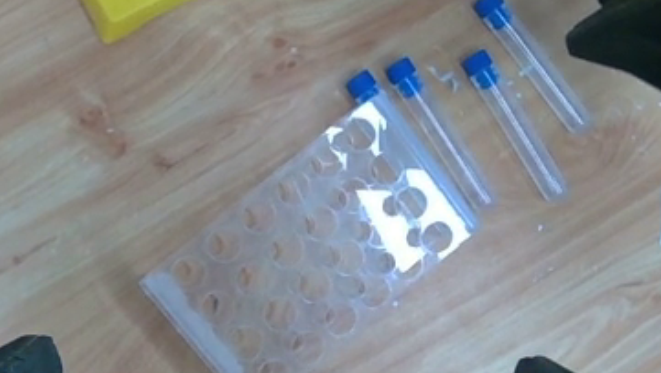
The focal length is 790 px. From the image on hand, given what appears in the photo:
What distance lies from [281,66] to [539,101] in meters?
0.132

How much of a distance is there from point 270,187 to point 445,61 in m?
0.108

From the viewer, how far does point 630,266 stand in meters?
0.414

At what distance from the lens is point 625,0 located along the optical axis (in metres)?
0.307

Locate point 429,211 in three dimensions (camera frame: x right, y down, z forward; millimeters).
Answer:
(46, 12, 379)

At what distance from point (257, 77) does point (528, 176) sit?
14.3 centimetres

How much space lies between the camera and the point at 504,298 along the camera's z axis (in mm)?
394

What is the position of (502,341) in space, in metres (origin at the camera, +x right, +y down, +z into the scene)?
(0.085, 0.077, 0.392)

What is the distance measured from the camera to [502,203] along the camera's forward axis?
397 millimetres

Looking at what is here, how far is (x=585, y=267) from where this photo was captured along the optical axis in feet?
1.334

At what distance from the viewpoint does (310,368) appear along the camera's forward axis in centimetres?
36.4

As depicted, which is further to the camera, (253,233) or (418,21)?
(418,21)

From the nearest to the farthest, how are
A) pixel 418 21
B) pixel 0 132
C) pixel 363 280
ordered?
pixel 0 132 < pixel 363 280 < pixel 418 21

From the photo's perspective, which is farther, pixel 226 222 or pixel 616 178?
pixel 616 178

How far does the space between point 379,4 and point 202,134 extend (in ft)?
0.349

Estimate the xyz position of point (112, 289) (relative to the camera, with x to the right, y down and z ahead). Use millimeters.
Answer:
(-97, 46, 345)

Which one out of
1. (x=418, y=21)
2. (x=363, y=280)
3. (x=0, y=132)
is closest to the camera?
(x=0, y=132)

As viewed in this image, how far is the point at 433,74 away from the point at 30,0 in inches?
7.41

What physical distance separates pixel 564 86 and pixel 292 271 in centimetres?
16.9

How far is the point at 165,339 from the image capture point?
349 mm

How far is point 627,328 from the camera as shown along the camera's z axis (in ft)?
1.347

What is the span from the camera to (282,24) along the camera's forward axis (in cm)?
37.5

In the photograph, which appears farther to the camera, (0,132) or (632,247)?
(632,247)
